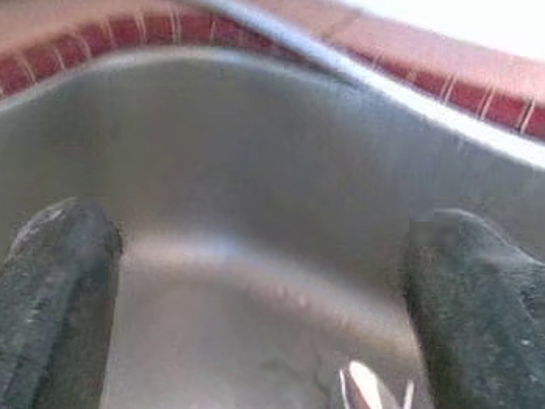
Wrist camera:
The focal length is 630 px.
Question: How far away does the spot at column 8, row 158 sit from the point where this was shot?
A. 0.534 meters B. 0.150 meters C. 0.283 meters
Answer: C

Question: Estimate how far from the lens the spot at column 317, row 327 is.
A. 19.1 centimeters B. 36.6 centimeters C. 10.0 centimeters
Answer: B

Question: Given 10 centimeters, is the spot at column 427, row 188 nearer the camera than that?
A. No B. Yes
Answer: A

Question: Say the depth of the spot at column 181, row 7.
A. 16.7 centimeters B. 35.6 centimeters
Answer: B

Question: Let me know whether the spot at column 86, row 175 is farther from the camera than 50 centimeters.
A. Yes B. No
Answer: B

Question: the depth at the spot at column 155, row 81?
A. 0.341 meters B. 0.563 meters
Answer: A

